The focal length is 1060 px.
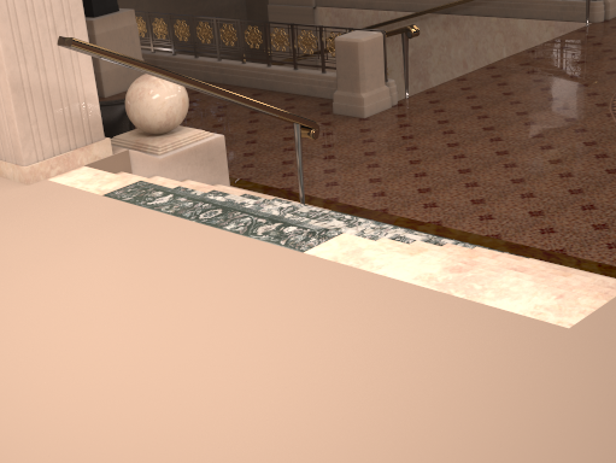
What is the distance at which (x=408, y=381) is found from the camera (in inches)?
172

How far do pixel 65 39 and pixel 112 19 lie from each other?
703 centimetres

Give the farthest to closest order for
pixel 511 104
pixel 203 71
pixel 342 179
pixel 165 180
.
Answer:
pixel 203 71
pixel 511 104
pixel 342 179
pixel 165 180

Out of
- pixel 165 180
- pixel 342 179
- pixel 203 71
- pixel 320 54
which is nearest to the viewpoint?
pixel 165 180

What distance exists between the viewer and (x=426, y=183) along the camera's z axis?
31.0 ft

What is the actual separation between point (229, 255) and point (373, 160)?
4588mm

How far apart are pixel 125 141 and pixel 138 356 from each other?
3998 millimetres

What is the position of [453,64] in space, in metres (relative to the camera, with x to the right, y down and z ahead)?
(2.12, -2.43, 16.36)

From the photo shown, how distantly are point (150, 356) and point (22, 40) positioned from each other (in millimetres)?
3166

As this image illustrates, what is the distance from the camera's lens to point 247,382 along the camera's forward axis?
4.44m

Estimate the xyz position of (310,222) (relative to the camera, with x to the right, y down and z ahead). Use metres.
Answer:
(0.01, -0.05, 6.51)

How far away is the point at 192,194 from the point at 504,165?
12.7 ft

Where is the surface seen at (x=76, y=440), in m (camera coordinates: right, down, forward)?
(-0.92, 0.83, 4.10)

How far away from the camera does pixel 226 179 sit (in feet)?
28.3

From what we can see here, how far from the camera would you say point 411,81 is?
17.0 metres

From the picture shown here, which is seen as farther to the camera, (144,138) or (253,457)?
(144,138)

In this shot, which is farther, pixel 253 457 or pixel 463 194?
pixel 463 194

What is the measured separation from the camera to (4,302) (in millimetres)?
5422

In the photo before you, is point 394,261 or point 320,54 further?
point 320,54

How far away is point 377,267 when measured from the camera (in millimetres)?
5463

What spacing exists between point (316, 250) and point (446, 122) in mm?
5669

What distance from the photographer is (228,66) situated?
13.4 meters

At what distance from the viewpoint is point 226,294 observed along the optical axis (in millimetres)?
5287
